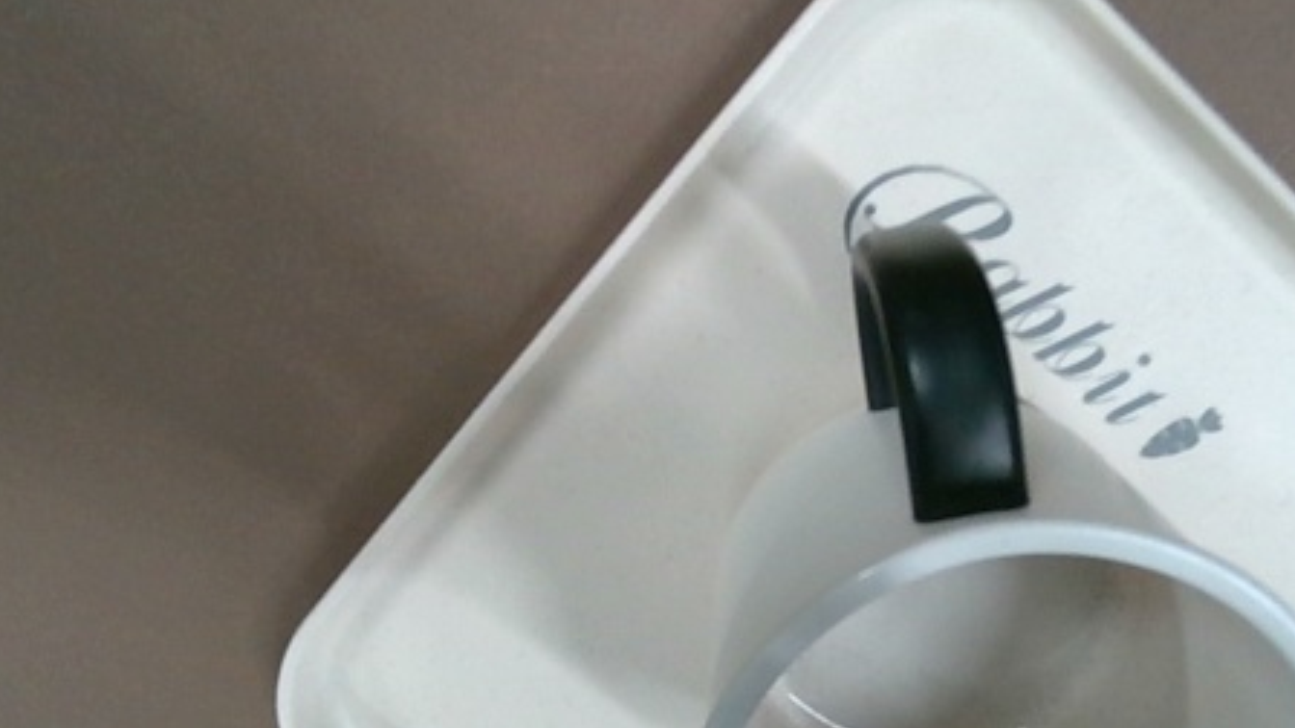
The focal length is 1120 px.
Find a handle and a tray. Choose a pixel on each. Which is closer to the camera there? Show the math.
Handle: at (935, 356), depth ≈ 14.4 cm
Tray: at (1192, 322), depth ≈ 21.9 cm
Compare the depths: 14.4 < 21.9
Closer to the camera: handle
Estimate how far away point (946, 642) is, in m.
0.24
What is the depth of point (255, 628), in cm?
23.5
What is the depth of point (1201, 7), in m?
0.21
